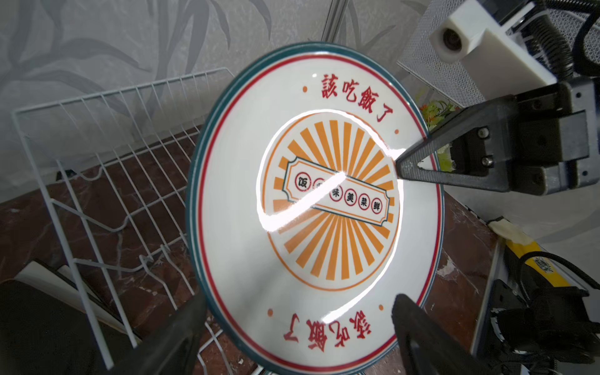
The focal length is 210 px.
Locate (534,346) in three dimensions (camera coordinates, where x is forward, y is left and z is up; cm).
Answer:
(35.9, -40.3, -25.6)

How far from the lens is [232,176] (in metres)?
0.112

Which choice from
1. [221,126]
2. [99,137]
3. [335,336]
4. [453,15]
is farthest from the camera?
[99,137]

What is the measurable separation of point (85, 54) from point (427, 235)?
20.50 inches

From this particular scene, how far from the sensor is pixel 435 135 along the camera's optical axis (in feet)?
0.585

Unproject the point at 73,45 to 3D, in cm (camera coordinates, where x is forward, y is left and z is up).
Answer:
(31.1, 33.4, 19.6)

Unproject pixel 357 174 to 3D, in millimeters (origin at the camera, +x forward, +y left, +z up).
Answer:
(167, -46, 9)

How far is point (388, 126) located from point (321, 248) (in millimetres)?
108

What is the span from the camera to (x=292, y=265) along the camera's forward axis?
136 millimetres

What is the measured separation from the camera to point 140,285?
0.318m

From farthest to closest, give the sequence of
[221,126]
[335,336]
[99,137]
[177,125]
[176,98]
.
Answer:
[177,125] > [176,98] > [99,137] > [335,336] > [221,126]

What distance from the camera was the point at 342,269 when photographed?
153 mm

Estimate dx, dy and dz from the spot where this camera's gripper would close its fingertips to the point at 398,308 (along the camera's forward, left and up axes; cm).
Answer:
(-0.5, -4.3, 0.3)

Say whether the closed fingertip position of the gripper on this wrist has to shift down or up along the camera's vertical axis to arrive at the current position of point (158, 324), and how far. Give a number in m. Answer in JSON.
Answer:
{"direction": "down", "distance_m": 0.133}

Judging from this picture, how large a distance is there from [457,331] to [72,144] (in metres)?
0.790

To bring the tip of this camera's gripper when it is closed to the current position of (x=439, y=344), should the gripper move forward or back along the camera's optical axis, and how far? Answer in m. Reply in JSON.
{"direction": "back", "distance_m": 0.029}

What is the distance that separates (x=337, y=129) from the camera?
0.157 meters

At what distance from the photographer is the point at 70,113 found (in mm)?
356

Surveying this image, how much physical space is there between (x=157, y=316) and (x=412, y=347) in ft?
1.163

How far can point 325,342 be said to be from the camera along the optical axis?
0.130 metres

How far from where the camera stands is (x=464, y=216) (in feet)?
1.883

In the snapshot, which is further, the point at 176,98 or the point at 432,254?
the point at 176,98

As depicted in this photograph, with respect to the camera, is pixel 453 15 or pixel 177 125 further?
pixel 177 125

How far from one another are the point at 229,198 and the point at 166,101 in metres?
0.468

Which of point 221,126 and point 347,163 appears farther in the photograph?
point 347,163

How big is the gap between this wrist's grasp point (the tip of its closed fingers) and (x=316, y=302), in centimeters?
4.9

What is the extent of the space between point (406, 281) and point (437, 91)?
1.530 ft
